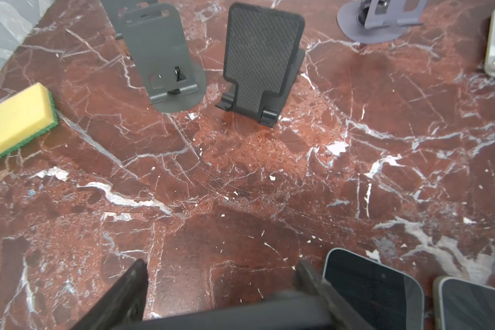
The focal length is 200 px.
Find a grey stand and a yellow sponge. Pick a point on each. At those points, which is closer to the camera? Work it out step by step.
Grey stand: at (158, 57), depth ≈ 20.6 cm
Yellow sponge: at (7, 126), depth ≈ 26.2 cm
Comparison: 20.6 < 26.2
Closer to the camera: grey stand
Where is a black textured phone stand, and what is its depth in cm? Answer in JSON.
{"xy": [260, 60], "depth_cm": 18.7}
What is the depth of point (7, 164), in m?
0.27
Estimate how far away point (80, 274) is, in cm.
20.2
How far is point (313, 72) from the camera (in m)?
0.26
